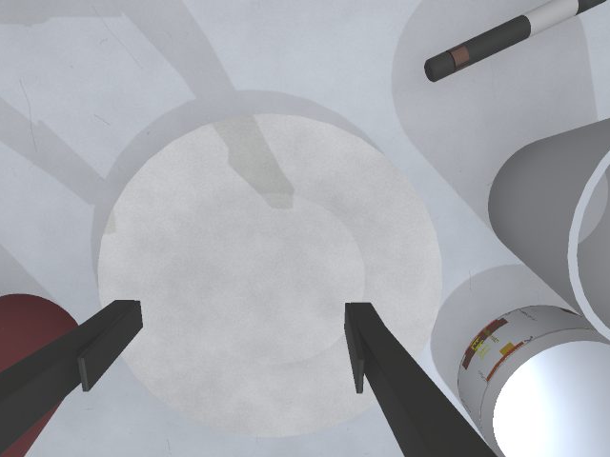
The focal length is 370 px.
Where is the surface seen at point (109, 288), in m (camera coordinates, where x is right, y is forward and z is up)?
(-0.095, 0.179, -0.029)

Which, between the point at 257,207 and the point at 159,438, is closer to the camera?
the point at 257,207

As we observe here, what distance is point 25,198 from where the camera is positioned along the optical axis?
18.3cm

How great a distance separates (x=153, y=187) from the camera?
0.170m

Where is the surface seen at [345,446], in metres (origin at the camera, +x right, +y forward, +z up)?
(0.024, 0.221, -0.131)

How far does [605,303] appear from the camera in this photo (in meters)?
0.153

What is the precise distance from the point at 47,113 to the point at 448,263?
0.700ft

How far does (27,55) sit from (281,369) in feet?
0.646

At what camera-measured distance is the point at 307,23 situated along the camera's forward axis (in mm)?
170

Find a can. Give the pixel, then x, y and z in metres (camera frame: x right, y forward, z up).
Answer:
[551,387], at (0.118, 0.175, -0.076)

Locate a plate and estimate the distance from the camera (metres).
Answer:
(267,270), 0.191 metres

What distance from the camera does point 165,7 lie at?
167mm

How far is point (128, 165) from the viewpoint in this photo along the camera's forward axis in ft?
0.594

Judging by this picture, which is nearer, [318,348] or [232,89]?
[232,89]

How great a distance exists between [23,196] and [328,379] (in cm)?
18.1

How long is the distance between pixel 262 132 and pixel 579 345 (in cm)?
17.7

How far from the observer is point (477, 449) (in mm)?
73

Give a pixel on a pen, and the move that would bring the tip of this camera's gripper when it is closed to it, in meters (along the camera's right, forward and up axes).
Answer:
[504,36], offset (0.113, 0.022, 0.119)

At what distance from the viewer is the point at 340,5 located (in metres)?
0.168
